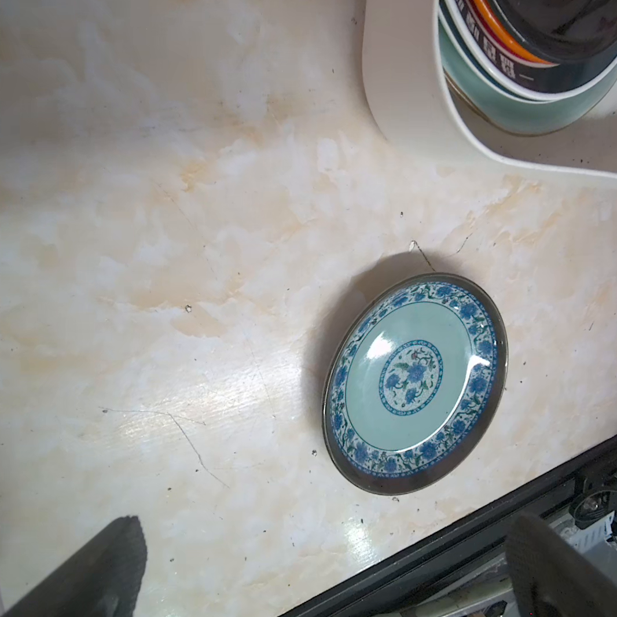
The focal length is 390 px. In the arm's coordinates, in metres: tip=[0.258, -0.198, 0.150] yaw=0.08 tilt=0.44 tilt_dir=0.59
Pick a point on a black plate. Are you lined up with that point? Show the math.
Black plate: pixel (568, 24)
Where the gripper would land: (219, 358)
Gap right in the picture ≈ 0.191 m
Gap up in the picture ≈ 0.167 m
Picture right, in the arm's axes = (cos(yaw), sin(yaw)) = (cos(0.08), sin(0.08)) = (0.997, 0.080)
Picture up, in the arm's axes = (-sin(yaw), cos(yaw)) = (-0.080, 0.997)
Move = gap right × picture right + gap up × picture up = 0.191 × (0.997, 0.080) + 0.167 × (-0.080, 0.997) = (0.177, 0.182) m
Target = tip + move = (0.258, -0.198) + (0.177, 0.182) = (0.435, -0.016) m
Length of the move = √(0.177² + 0.182²) = 0.254 m
Lined up (within 0.02 m)? 0.254 ≥ 0.02, so no
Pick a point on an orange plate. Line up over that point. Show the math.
Orange plate: pixel (499, 31)
Where the gripper would land: (219, 358)
Gap right in the picture ≈ 0.142 m
Gap up in the picture ≈ 0.156 m
Picture right, in the arm's axes = (cos(yaw), sin(yaw)) = (cos(0.08), sin(0.08)) = (0.997, 0.080)
Picture up, in the arm's axes = (-sin(yaw), cos(yaw)) = (-0.080, 0.997)
Move = gap right × picture right + gap up × picture up = 0.142 × (0.997, 0.080) + 0.156 × (-0.080, 0.997) = (0.129, 0.167) m
Target = tip + move = (0.258, -0.198) + (0.129, 0.167) = (0.387, -0.031) m
Length of the move = √(0.129² + 0.167²) = 0.211 m
Already lined up (within 0.02 m)? 0.211 ≥ 0.02, so no
